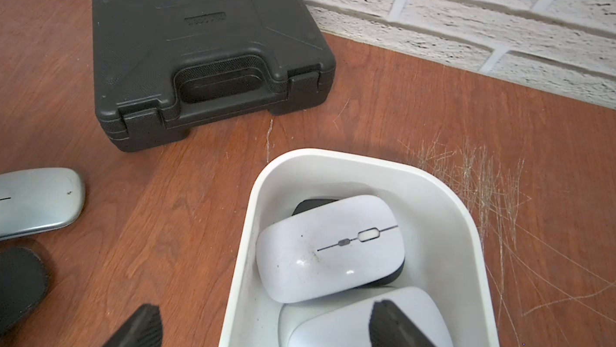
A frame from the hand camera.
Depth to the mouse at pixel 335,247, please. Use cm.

21.1

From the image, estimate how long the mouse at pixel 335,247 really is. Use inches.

4.3

